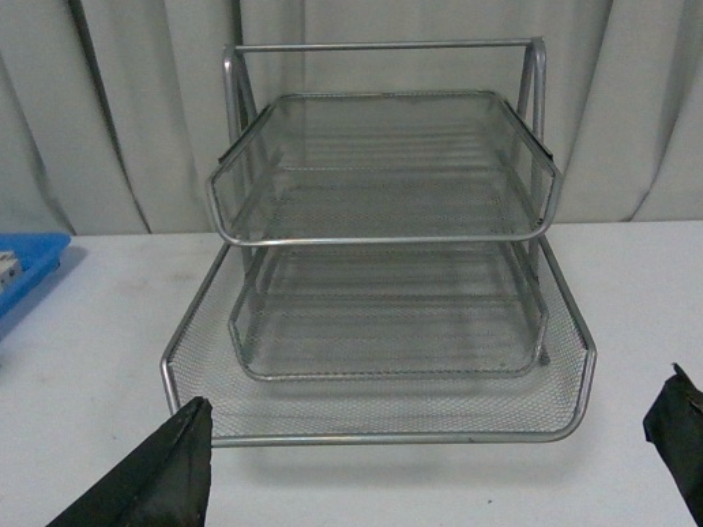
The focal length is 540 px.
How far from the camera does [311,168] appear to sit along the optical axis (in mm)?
699

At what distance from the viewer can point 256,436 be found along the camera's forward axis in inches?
12.06

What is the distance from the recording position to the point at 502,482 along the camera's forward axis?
0.39 meters

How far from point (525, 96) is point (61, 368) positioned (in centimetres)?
53.3

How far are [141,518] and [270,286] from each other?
0.55 metres

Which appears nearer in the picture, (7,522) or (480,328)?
(7,522)

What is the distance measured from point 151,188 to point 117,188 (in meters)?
0.04

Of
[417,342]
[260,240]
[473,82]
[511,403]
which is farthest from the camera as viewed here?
[473,82]

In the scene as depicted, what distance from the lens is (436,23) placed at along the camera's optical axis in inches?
23.94

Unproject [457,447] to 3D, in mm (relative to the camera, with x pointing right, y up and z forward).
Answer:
(83, -144, 418)

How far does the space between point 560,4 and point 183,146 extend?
46.9 centimetres

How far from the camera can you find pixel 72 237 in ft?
2.51

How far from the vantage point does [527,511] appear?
36.7 centimetres

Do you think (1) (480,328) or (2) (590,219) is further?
(2) (590,219)

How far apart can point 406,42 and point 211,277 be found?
357mm

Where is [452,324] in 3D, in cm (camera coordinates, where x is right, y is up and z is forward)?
(10.5, -6.3, 55.5)

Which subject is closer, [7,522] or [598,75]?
[7,522]

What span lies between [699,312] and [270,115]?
1.653 ft

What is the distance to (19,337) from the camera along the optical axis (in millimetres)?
572

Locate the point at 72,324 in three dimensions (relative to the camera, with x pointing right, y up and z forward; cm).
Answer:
(-29.9, -6.6, 58.7)

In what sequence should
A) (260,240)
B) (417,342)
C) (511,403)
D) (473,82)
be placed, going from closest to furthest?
(511,403) < (260,240) < (417,342) < (473,82)

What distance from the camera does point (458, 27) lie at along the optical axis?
60.9cm

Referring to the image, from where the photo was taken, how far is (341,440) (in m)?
0.30
